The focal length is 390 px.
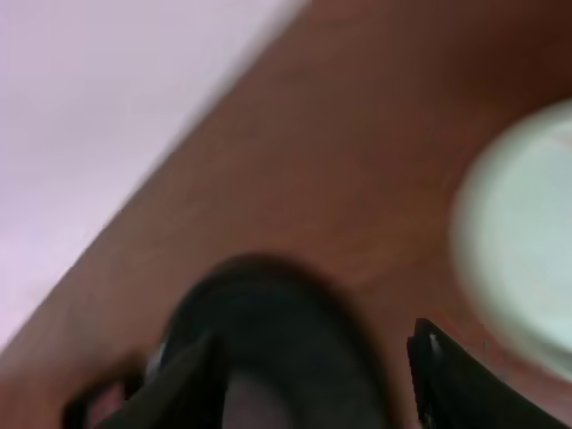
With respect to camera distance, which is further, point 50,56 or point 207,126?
point 207,126

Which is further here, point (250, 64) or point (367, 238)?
point (250, 64)

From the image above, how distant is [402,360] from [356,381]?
1.99 inches

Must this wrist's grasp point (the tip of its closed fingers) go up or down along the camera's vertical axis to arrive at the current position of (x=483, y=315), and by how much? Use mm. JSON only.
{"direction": "down", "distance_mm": 45}

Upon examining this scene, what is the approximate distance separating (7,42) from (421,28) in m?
0.424

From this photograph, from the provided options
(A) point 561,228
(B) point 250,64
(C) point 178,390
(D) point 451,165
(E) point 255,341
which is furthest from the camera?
(B) point 250,64

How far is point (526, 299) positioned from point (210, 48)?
451 millimetres

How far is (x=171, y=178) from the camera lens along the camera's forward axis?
1.986 feet

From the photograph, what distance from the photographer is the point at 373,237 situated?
0.367 metres

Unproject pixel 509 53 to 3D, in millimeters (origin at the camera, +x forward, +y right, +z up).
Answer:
(309, 186, 135)

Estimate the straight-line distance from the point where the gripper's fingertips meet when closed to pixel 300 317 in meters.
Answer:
0.319

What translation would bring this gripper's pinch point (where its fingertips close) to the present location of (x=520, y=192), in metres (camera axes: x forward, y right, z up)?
(0.192, 0.176, 0.051)

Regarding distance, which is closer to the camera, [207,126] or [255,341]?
[255,341]

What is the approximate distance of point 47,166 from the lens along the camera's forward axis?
56.3 cm

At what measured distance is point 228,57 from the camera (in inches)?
20.52

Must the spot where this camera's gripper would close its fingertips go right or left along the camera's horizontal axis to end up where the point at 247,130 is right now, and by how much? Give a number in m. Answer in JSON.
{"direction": "left", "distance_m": 0.055}

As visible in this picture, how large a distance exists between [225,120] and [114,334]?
39.2 cm

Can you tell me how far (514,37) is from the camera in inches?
12.13

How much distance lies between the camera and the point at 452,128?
0.331 meters

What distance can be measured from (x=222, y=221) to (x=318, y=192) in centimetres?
15.6

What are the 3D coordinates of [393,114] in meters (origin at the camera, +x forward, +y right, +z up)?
(0.372, 0.106, 0.097)

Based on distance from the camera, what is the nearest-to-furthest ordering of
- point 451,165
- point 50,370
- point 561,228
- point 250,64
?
1. point 561,228
2. point 451,165
3. point 250,64
4. point 50,370

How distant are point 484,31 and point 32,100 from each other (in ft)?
1.643

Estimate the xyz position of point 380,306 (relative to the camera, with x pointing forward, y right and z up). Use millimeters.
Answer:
(351, 88, -85)

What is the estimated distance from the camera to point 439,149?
337 millimetres

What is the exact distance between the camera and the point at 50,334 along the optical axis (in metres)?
0.802

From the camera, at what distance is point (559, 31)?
0.286 metres
